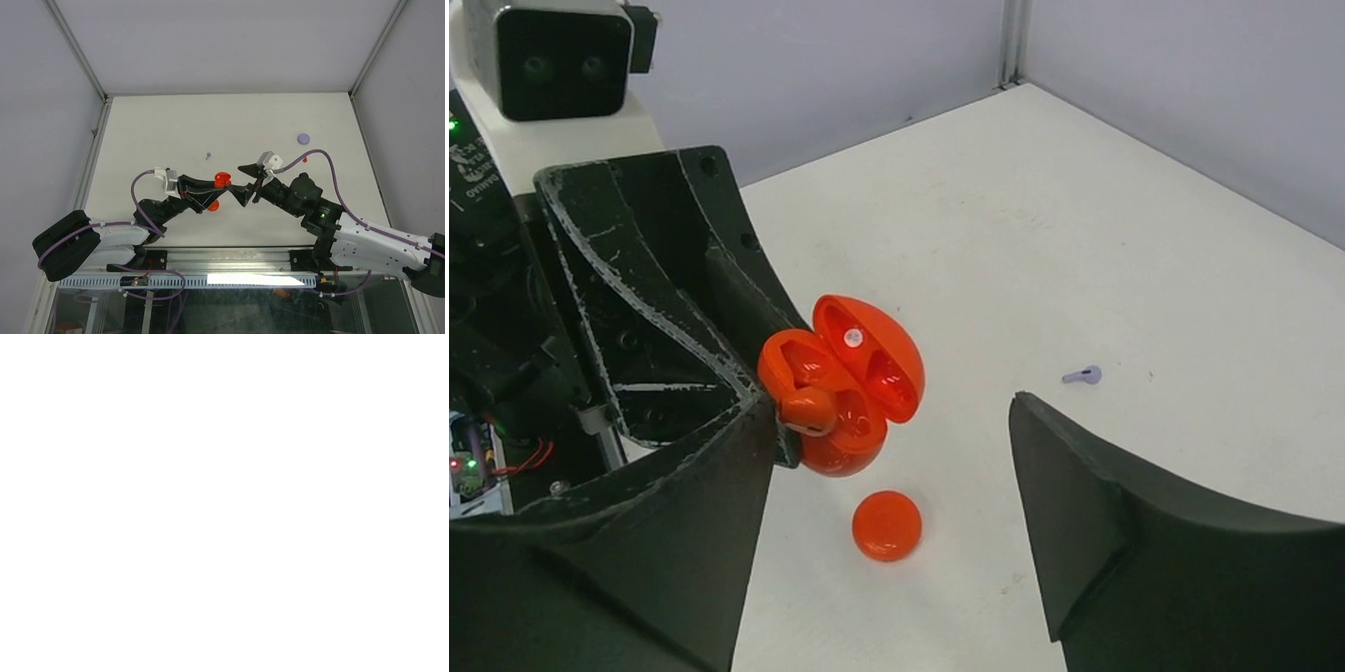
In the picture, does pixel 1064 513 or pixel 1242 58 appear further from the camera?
pixel 1242 58

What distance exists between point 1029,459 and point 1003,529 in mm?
285

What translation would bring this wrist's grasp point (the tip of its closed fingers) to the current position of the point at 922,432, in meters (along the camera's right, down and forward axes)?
(0.021, 0.058, 0.294)

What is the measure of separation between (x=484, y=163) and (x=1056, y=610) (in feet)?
0.872

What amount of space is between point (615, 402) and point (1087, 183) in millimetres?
608

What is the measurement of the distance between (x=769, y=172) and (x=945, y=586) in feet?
2.074

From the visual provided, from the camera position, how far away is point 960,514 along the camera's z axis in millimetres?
398

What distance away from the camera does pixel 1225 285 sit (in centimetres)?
53.8

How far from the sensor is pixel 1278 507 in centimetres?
39.1

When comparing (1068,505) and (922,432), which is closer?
(1068,505)

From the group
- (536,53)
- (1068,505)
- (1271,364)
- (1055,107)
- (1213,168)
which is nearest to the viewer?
(1068,505)

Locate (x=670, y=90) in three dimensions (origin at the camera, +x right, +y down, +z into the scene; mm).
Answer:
(-275, -301, 651)

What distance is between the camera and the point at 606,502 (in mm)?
75

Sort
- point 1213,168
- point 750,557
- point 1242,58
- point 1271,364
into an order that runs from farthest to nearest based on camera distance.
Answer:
point 1213,168 → point 1242,58 → point 1271,364 → point 750,557

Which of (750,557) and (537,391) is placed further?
(537,391)

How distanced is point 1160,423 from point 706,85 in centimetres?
63.3

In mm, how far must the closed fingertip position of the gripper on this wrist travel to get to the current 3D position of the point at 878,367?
18

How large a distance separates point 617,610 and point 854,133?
840mm

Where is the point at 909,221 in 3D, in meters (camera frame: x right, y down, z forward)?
(0.011, -0.137, 0.625)

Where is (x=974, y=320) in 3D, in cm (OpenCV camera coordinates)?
(7.2, -1.9, 52.2)

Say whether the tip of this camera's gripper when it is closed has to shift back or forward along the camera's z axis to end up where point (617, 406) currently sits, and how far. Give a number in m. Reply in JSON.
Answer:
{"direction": "forward", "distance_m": 0.046}

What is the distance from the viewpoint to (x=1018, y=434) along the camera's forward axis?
142mm

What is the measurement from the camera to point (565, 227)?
0.172 m

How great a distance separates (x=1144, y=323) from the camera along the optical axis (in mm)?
510

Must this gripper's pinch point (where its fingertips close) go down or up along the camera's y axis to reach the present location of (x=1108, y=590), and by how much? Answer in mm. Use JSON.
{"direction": "down", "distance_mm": 21}

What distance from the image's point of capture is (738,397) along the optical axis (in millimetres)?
169

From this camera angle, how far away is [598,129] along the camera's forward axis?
20.0cm
